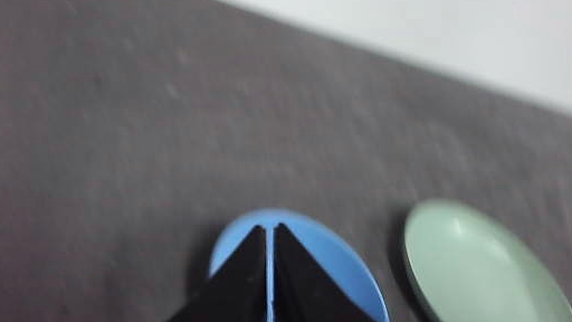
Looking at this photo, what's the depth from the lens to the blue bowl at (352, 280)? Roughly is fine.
39 centimetres
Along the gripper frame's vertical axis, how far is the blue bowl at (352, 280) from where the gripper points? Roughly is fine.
18 centimetres down
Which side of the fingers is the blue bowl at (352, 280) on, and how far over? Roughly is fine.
6 centimetres right
